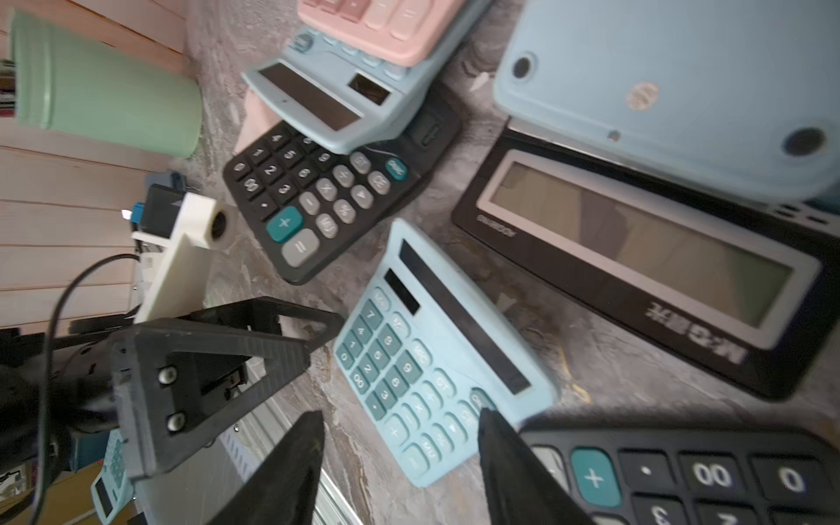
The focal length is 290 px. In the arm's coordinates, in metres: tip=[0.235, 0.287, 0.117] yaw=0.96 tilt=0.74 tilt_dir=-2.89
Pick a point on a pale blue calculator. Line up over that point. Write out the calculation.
Pale blue calculator: at (435, 358)
Going straight down, the gripper lands at: (482, 361)
Offset right in the image ≈ -0.032 m
Offset up in the image ≈ -0.007 m
Image right, in the arm's axes = (cos(yaw), sin(yaw)) = (cos(0.96), sin(0.96)) = (0.574, 0.819)
Image up, in the arm's axes = (-sin(yaw), cos(yaw)) = (-0.819, 0.574)
Move = offset right * image right + offset up * image up = -0.032 * (0.574, 0.819) + (-0.007) * (-0.819, 0.574) = (-0.013, -0.030) m
Target = tip + move = (0.235, 0.287) + (-0.013, -0.030) = (0.222, 0.257) m
Distance to move = sqrt((-0.013)^2 + (-0.030)^2) = 0.033 m
Lined up before moving (within 0.02 m)? 0.033 >= 0.02, so no
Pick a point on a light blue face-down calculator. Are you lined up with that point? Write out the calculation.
Light blue face-down calculator: at (351, 99)
Going straight down, the gripper lands at: (482, 361)
Offset right in the image ≈ -0.074 m
Offset up in the image ≈ 0.140 m
Image right, in the arm's axes = (cos(yaw), sin(yaw)) = (cos(0.96), sin(0.96)) = (0.574, 0.819)
Image up, in the arm's axes = (-sin(yaw), cos(yaw)) = (-0.819, 0.574)
Move = offset right * image right + offset up * image up = -0.074 * (0.574, 0.819) + 0.140 * (-0.819, 0.574) = (-0.157, 0.020) m
Target = tip + move = (0.235, 0.287) + (-0.157, 0.020) = (0.078, 0.307) m
Distance to move = sqrt((-0.157)^2 + 0.020^2) = 0.158 m
Lined up (within 0.02 m)? 0.158 >= 0.02, so no
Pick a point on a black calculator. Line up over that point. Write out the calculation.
Black calculator: at (310, 195)
Going straight down, the gripper lands at: (482, 361)
Offset right in the image ≈ -0.105 m
Offset up in the image ≈ 0.087 m
Image right, in the arm's axes = (cos(yaw), sin(yaw)) = (cos(0.96), sin(0.96)) = (0.574, 0.819)
Image up, in the arm's axes = (-sin(yaw), cos(yaw)) = (-0.819, 0.574)
Move = offset right * image right + offset up * image up = -0.105 * (0.574, 0.819) + 0.087 * (-0.819, 0.574) = (-0.132, -0.036) m
Target = tip + move = (0.235, 0.287) + (-0.132, -0.036) = (0.103, 0.251) m
Distance to move = sqrt((-0.132)^2 + (-0.036)^2) = 0.137 m
Lined up before moving (within 0.02 m)? 0.137 >= 0.02, so no
